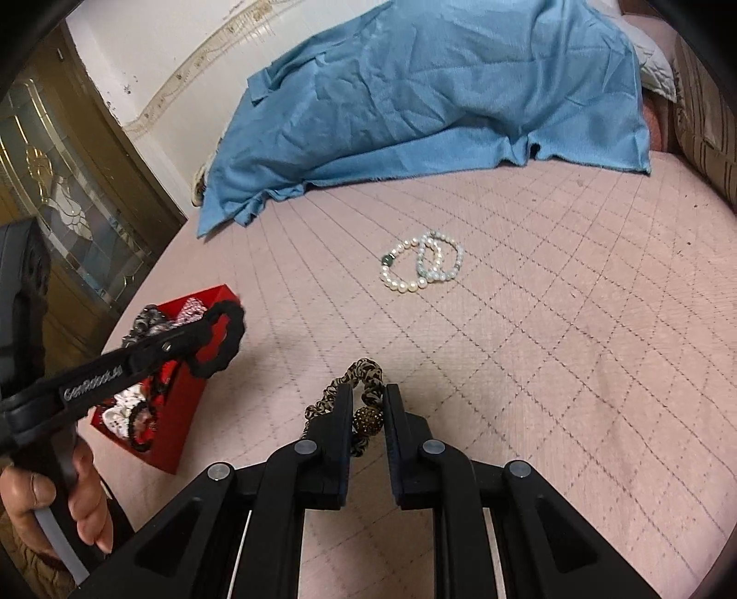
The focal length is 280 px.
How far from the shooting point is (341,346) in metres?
0.242

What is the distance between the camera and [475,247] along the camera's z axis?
0.840 feet

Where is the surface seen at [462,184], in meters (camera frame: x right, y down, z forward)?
(0.132, -0.179, 0.332)

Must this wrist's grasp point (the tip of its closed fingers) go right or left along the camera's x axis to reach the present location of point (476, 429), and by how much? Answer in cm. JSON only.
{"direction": "right", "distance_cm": 7.0}

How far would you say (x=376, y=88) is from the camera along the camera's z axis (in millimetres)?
346

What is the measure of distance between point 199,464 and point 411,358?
21.9 cm

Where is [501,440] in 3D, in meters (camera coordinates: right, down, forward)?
(0.084, 0.075, 0.147)

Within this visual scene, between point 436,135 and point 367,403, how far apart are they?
0.444 metres

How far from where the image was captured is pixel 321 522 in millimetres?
148

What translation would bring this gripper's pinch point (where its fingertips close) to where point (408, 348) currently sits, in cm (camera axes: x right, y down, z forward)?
(3.4, -1.3, 8.8)

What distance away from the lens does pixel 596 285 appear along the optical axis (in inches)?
6.96

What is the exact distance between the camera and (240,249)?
1.499 ft

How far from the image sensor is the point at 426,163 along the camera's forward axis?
1.289 feet

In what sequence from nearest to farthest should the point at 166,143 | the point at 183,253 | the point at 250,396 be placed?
the point at 250,396
the point at 183,253
the point at 166,143

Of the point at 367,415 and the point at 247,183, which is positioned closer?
the point at 367,415

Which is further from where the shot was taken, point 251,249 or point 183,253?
point 183,253

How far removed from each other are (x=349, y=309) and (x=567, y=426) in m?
0.207

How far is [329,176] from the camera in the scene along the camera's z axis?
493 mm

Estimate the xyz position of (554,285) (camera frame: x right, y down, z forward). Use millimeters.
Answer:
(159, -27, 196)

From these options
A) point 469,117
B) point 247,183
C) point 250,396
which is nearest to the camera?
point 250,396

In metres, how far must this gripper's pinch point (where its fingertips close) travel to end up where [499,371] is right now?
0.104

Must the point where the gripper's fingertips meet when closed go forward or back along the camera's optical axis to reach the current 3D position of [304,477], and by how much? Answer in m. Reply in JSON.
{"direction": "back", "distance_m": 0.060}

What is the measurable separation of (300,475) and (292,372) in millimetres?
180

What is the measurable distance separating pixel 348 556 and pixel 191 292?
468 millimetres

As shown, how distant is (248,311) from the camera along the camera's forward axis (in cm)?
32.9

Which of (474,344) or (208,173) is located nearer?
(474,344)

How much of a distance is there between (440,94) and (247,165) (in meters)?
0.417
